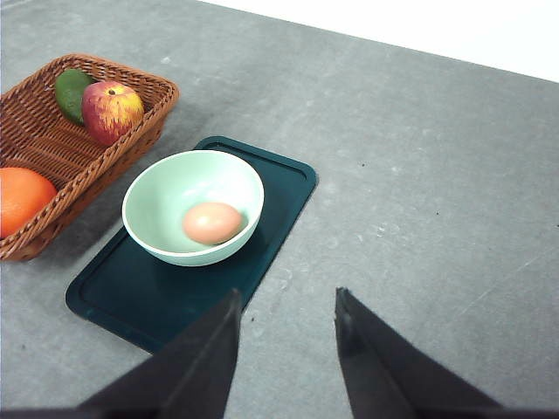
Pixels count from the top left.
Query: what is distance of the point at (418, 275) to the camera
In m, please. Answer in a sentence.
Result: The range from the camera to the point at (418, 275) is 0.400 meters.
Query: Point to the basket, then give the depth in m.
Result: (61, 148), 0.507 meters
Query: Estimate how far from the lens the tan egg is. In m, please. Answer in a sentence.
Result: The tan egg lies at roughly 0.386 meters from the camera.
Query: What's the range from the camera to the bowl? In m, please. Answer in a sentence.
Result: Judging by eye, the bowl is 0.424 meters from the camera.
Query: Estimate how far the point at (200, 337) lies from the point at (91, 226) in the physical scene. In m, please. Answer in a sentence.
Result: Measured point to point, the point at (91, 226) and the point at (200, 337) are 0.397 meters apart.
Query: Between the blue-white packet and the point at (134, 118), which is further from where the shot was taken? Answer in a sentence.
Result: This image doesn't seem to have a blue-white packet in it.
